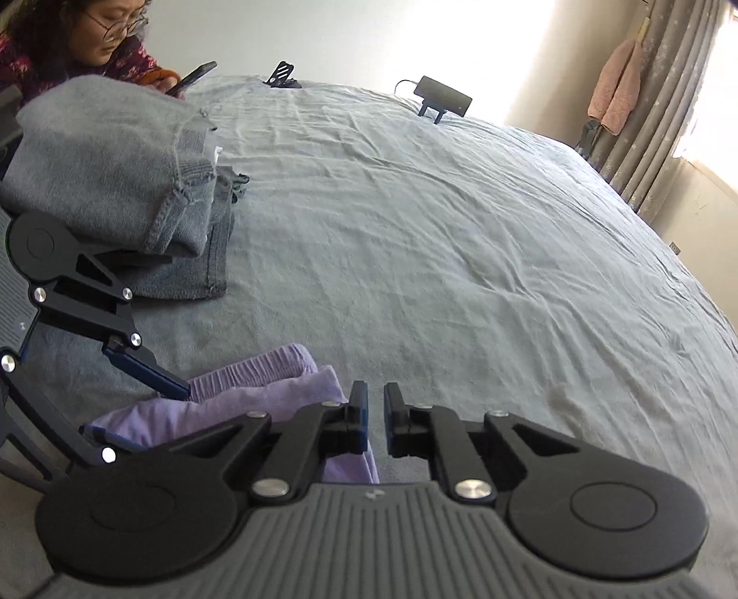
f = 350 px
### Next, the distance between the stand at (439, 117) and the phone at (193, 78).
0.692 m

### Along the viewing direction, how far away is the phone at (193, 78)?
0.410 m

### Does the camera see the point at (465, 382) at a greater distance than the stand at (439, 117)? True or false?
false

